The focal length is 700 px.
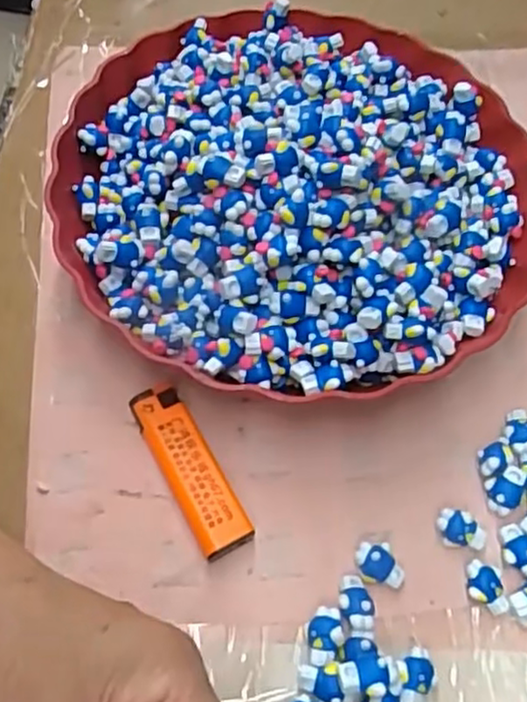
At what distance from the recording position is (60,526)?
0.987 ft

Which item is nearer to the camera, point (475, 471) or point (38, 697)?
point (38, 697)

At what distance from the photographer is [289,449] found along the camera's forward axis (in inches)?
12.96

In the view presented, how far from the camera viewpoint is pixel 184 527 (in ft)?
1.002

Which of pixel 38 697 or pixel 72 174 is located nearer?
pixel 38 697

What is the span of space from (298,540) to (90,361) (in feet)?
0.429

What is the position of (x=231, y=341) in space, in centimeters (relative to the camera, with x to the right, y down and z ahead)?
(-1.4, -0.4, 30.7)

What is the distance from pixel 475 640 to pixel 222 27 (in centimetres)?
35.2

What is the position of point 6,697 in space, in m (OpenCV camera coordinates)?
(-0.071, 0.096, 0.194)

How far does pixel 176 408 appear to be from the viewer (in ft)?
1.041

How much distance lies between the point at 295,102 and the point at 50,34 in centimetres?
21.1

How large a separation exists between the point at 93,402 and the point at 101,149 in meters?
0.134

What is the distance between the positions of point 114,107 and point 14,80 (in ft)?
0.370

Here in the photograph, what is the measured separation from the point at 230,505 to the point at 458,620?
10.6 cm

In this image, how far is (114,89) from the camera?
1.235 ft

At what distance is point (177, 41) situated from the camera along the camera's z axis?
0.392 metres

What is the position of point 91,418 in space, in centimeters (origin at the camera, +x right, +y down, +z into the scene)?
(-8.1, 3.2, 32.7)

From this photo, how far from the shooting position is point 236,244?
31.3 cm

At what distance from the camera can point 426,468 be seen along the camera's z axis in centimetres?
32.7

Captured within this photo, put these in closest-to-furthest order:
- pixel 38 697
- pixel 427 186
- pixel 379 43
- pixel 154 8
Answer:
1. pixel 38 697
2. pixel 427 186
3. pixel 379 43
4. pixel 154 8

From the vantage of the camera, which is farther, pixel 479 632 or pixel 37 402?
pixel 37 402

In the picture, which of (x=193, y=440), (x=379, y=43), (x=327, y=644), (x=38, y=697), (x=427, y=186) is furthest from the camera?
(x=379, y=43)

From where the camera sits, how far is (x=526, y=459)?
0.326 m
